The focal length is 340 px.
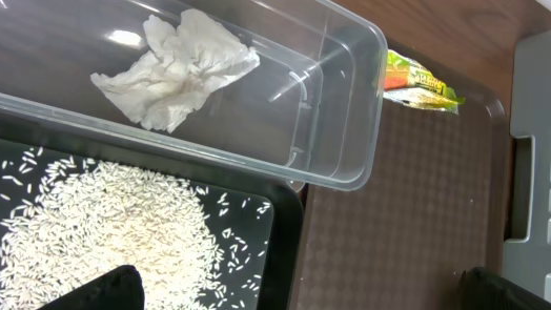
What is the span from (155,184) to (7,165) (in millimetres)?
96

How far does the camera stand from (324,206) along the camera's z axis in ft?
1.128

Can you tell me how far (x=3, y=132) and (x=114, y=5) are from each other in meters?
0.126

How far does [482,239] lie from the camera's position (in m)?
0.431

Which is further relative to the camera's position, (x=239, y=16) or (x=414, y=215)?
(x=414, y=215)

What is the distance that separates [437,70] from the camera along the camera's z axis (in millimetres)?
425

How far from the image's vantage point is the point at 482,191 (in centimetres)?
44.1

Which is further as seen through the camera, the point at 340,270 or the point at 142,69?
the point at 340,270

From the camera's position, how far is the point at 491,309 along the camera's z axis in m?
0.078

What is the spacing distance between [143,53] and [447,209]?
0.378 m

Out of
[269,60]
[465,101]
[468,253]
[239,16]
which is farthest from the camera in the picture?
[465,101]

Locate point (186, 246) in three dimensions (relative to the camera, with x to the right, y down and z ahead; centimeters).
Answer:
(-7.3, 7.6, 28.7)

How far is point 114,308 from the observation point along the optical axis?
8.3 cm

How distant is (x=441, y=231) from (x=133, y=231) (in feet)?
1.124

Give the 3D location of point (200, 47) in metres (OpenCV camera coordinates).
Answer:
(-0.059, -0.085, 0.279)

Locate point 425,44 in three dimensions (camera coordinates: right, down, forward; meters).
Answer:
(0.195, -0.143, 0.433)

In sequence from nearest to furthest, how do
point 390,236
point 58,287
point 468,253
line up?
point 58,287
point 390,236
point 468,253

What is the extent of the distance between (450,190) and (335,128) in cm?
22.3

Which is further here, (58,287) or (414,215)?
(414,215)

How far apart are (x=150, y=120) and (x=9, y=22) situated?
11.7 cm

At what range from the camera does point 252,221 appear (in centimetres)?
31.2

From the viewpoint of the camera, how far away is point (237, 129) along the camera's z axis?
1.024 ft

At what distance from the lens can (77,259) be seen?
256mm
